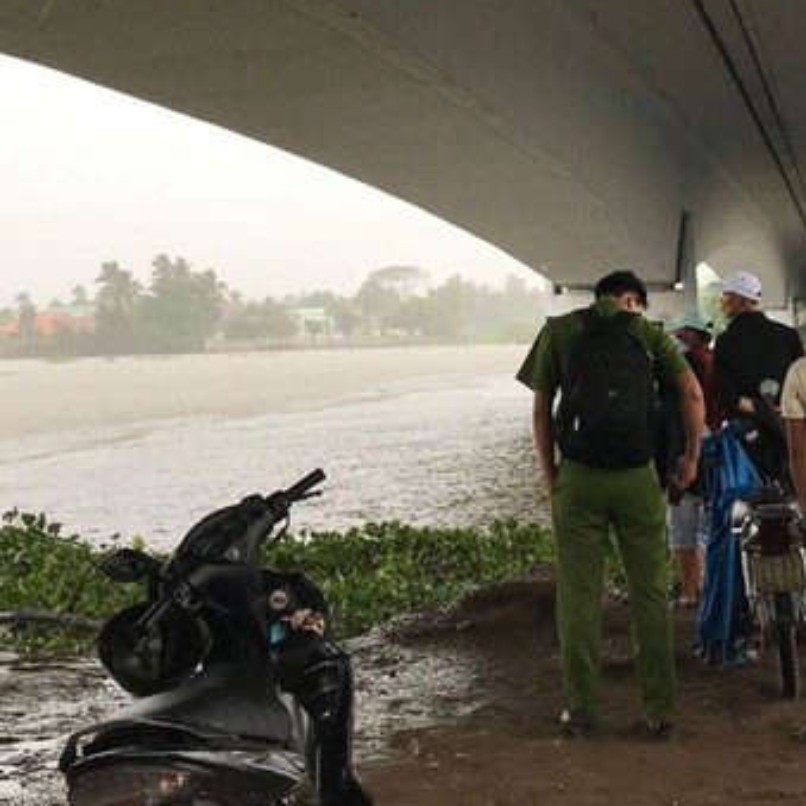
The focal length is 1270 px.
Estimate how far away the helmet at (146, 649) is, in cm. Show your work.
Endpoints: (95, 647), (209, 647)
Real span: about 27.1 cm
Span in pixels = 209 - 95 = 114 px
Depth = focal length * real span / span in pixels = 1270 * 27.1 / 114 = 301.9 cm
